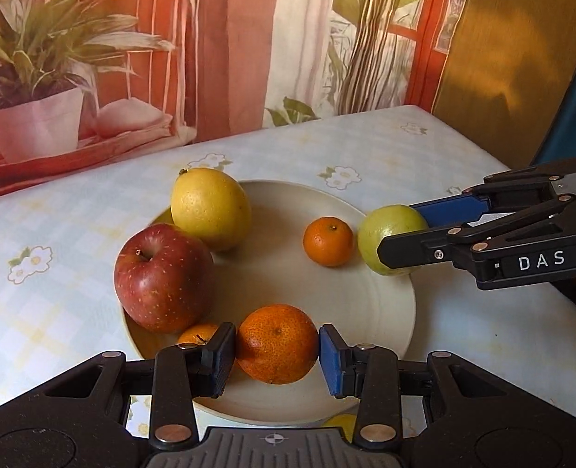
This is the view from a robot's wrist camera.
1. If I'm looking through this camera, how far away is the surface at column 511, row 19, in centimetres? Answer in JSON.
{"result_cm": 48.3}
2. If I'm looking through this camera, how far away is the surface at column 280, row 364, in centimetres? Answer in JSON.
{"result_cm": 13.5}
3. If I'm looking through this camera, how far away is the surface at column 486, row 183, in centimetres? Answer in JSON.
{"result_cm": 20.2}
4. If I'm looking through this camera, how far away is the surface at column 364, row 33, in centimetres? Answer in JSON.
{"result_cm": 47.9}
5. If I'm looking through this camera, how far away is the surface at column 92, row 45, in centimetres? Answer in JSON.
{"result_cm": 30.7}
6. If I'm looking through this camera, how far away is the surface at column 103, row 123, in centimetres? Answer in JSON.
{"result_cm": 38.0}
